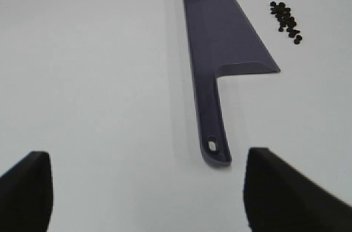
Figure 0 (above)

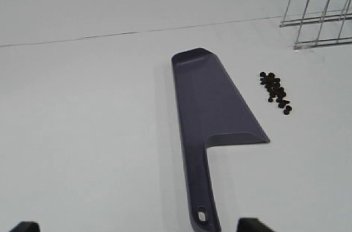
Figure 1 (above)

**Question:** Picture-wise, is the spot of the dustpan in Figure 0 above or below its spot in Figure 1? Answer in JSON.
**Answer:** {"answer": "above"}

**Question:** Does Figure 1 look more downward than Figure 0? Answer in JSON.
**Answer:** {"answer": "no"}

